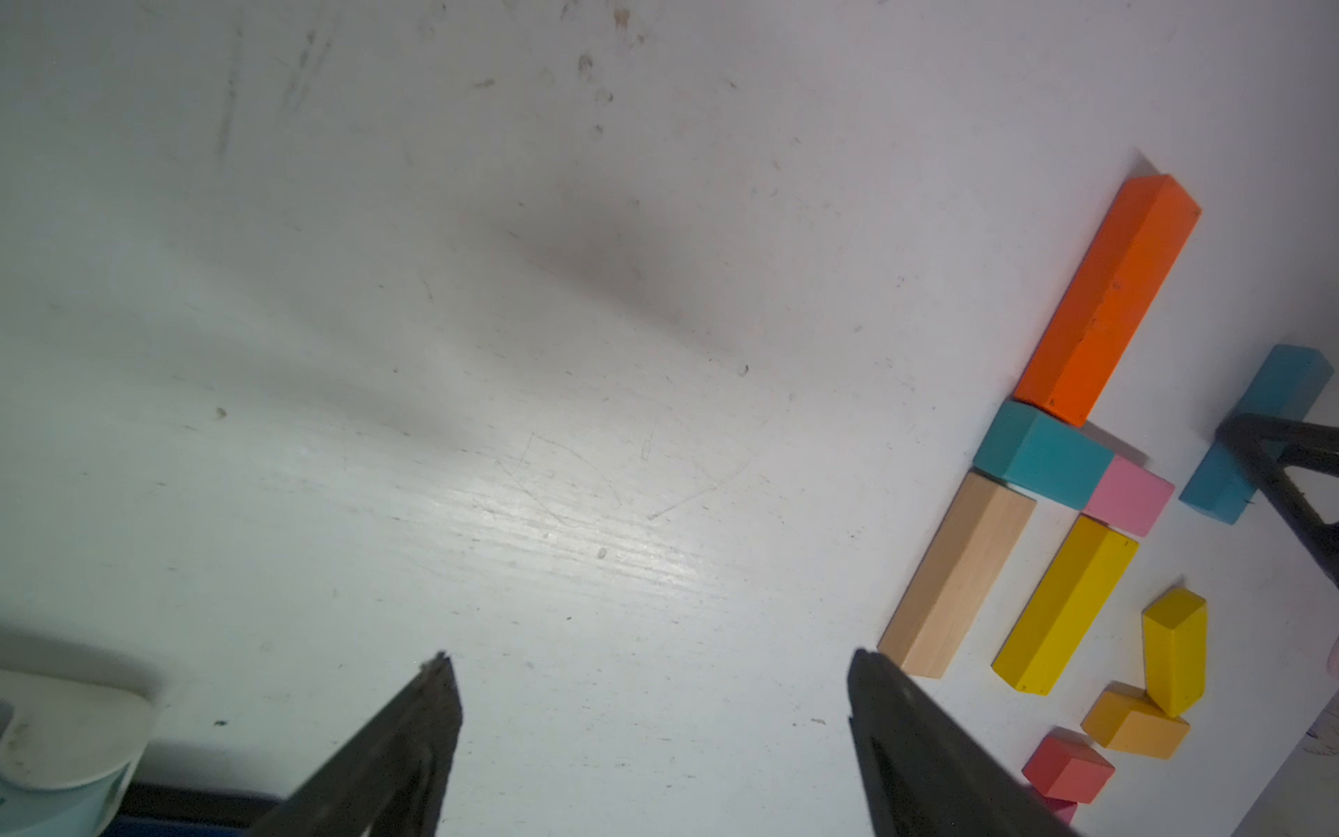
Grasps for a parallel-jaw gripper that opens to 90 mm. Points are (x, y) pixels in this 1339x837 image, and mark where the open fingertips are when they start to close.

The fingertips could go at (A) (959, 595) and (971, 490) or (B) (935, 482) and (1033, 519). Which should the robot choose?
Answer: B

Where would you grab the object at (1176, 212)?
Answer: [[1035, 546], [1124, 401]]

